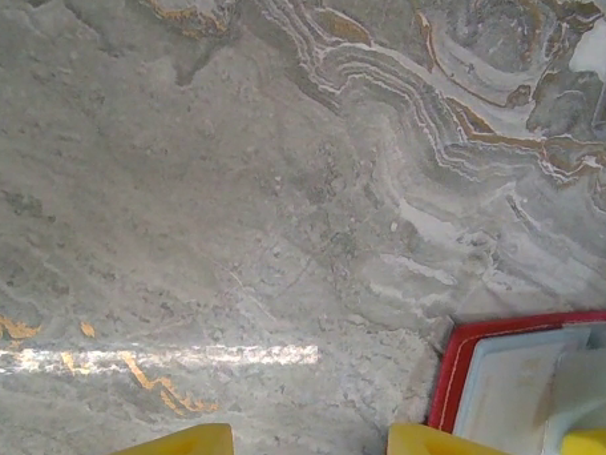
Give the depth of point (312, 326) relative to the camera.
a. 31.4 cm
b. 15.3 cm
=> b
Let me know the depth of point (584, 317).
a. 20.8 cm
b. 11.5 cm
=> a
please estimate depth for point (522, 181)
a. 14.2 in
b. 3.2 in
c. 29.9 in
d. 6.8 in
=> d
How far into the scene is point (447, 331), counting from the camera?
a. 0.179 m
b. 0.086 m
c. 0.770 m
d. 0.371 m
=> a
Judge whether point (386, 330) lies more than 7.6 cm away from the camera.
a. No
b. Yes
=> b
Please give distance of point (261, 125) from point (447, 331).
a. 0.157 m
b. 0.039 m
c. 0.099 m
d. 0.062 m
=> c
